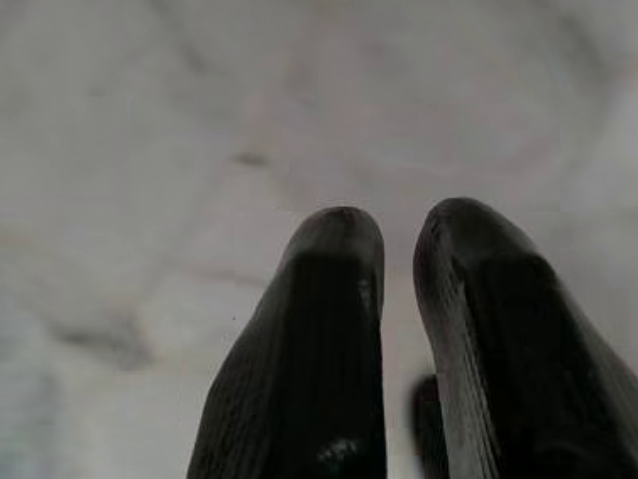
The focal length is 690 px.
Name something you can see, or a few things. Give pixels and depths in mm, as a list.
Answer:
- tiled floor (58, 33): 805 mm

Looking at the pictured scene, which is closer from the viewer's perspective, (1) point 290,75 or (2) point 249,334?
(2) point 249,334

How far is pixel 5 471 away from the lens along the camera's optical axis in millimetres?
742

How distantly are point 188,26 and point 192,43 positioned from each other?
2.1 cm

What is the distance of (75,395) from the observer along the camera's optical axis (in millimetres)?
743

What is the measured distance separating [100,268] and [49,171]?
0.431 feet

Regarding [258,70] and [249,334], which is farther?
[258,70]

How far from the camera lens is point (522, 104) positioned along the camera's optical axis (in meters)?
0.748

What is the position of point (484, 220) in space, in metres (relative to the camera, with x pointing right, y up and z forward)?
(0.021, 0.002, 0.087)

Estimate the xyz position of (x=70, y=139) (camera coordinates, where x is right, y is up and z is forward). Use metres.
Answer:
(-0.288, 0.116, 0.798)

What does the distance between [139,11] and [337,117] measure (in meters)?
0.268

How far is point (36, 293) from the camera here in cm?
78.3

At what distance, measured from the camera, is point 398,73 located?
2.542 feet

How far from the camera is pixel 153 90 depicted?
0.793m

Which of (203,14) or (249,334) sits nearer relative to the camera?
(249,334)

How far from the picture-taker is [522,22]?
30.04 inches

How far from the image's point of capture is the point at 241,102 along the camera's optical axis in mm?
784

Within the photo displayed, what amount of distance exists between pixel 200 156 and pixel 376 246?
2.358 feet
